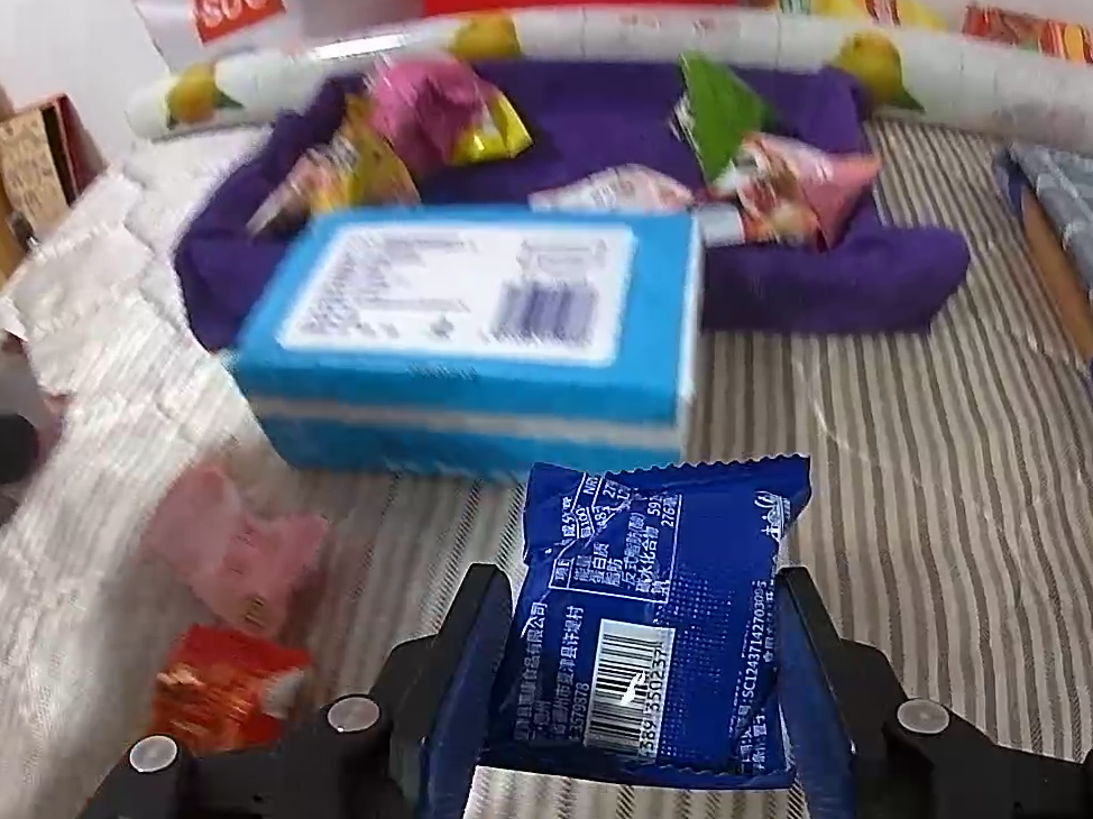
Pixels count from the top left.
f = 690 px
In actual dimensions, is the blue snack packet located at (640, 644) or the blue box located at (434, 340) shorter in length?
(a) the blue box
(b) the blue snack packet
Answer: (b) the blue snack packet
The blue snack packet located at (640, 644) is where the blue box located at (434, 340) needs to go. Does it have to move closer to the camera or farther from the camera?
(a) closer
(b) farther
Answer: (a) closer
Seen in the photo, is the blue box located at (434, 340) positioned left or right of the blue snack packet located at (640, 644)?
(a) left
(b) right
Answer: (a) left
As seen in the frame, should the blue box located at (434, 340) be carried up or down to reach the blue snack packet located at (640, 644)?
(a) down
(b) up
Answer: (a) down
